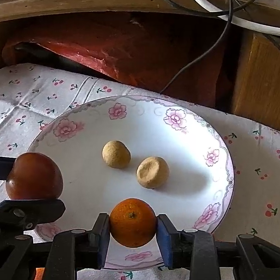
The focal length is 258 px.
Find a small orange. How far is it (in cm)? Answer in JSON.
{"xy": [133, 222], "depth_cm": 13.9}
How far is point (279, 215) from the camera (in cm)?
20.3
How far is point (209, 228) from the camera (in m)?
0.170
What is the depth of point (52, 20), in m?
0.373
